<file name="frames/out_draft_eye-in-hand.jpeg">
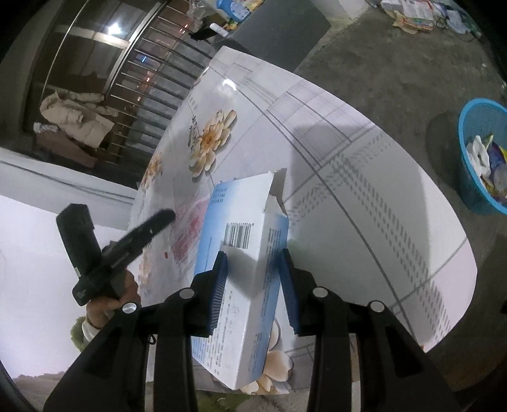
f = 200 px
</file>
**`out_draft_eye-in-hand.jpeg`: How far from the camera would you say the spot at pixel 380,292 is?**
Roughly 0.080 m

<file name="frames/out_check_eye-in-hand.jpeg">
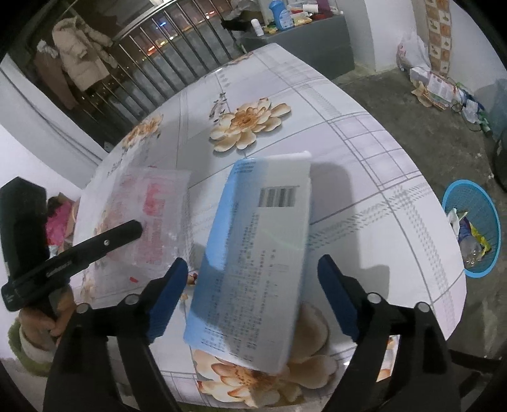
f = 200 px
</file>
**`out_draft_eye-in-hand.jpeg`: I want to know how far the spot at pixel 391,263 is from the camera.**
Roughly 0.081 m

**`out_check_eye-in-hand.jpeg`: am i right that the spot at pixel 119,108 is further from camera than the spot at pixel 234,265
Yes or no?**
Yes

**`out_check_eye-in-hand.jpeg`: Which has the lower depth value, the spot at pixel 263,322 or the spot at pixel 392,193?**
The spot at pixel 263,322

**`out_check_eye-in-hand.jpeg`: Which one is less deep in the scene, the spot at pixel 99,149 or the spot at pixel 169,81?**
The spot at pixel 99,149

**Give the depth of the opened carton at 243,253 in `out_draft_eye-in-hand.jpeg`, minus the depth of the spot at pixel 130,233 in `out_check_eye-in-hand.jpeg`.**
-0.038 m

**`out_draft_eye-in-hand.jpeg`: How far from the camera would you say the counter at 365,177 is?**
Roughly 0.104 m

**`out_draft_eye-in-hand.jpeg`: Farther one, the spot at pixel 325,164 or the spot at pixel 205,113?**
The spot at pixel 205,113

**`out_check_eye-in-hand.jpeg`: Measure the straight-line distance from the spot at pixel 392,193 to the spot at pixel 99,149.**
Roughly 1.589 m

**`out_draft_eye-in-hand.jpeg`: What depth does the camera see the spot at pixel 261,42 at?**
Roughly 0.685 m

